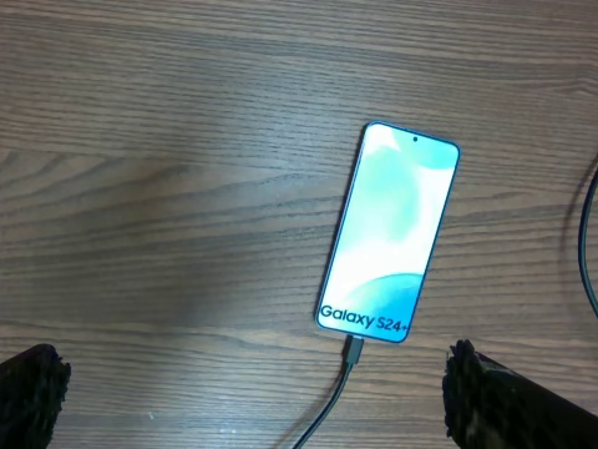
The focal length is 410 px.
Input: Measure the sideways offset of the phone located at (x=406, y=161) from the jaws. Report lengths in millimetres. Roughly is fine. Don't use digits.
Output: One hundred eight millimetres to the right
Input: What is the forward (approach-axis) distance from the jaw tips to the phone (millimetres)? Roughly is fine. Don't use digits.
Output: Two hundred eighteen millimetres
